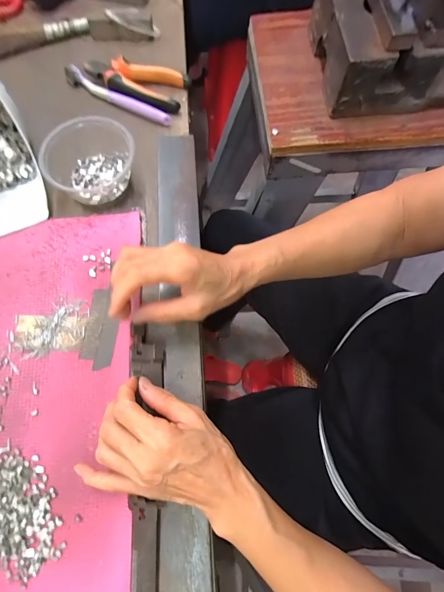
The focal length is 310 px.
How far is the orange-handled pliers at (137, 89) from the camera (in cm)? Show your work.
Opposite edges: (84, 65), (178, 113)
Real size across the line of sight ≈ 15.0 cm
Apparent size = √((178 - 84)² + (113 - 65)²) = 106 px
Depth = focal length × real size / apparent size = 310 × 15.0 / 106 = 43.9 cm
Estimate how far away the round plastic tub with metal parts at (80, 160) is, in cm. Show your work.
Opposite edges: (38, 160), (133, 160)
Real size across the line of sight ≈ 11.6 cm
Apparent size = 133 - 38 = 95 px
Depth = focal length × real size / apparent size = 310 × 11.6 / 95 = 37.9 cm
